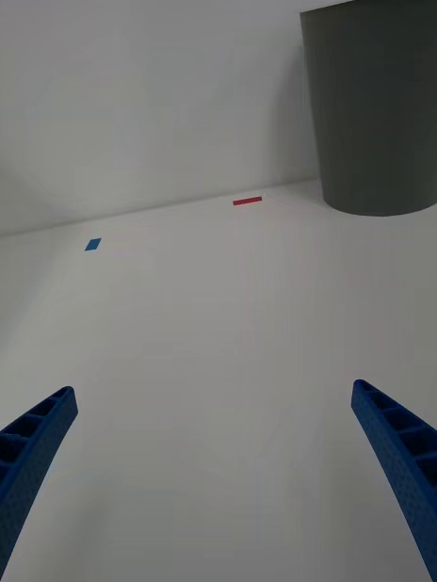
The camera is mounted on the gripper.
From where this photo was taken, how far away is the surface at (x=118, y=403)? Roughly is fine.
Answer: 29cm
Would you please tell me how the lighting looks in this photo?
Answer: The lighting is rather dim and soft, with only faint shadows.
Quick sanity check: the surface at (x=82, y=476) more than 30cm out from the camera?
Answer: no
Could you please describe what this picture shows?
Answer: Two blue gripper fingers reach over a plain white surface that has a small blue mark, a small red strip and a dark gray, bin-like container near the back.
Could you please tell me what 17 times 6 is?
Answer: It is 102.
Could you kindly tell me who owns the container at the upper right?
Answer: I'm sorry, but the photo doesn't show who owns it.
